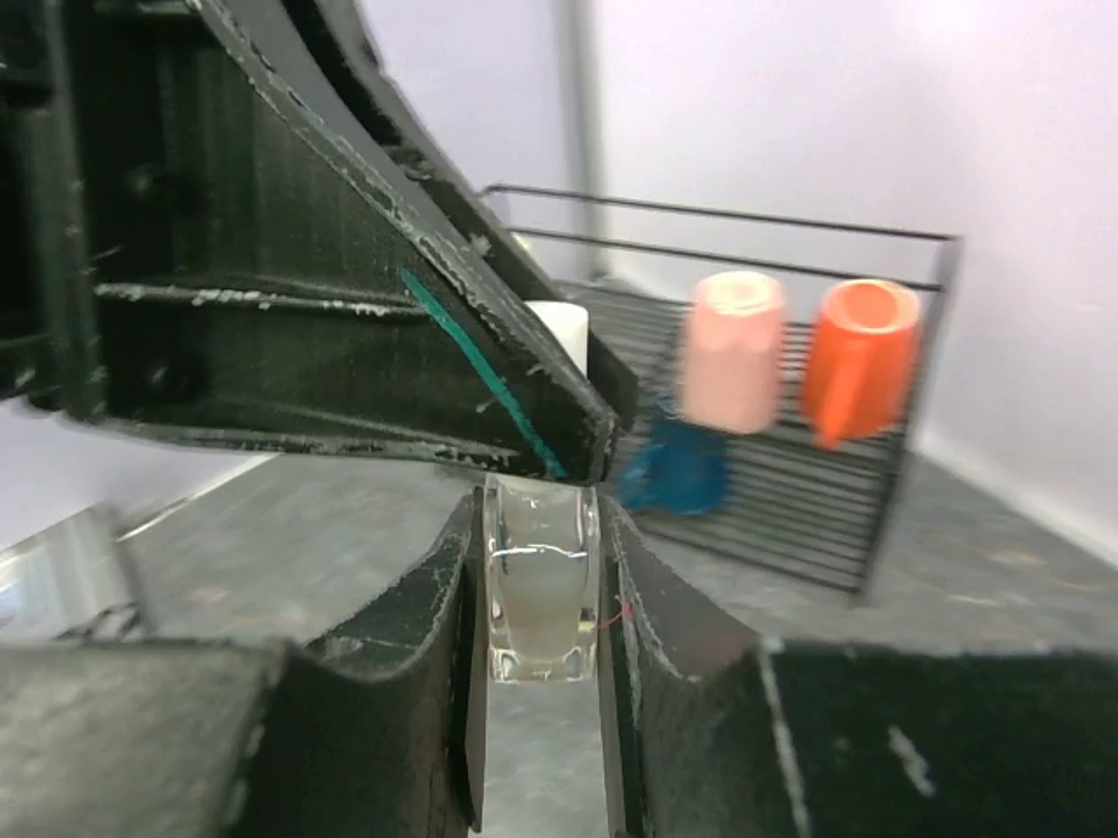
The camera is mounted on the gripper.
The span of the orange mug at (867, 327) along its longest direction is 11.9 centimetres.
From the viewpoint of this photo, the blue mug at (676, 475) is 62.9 centimetres away.
The real-world width of the orange mug at (867, 327) is close to 7.1 centimetres.
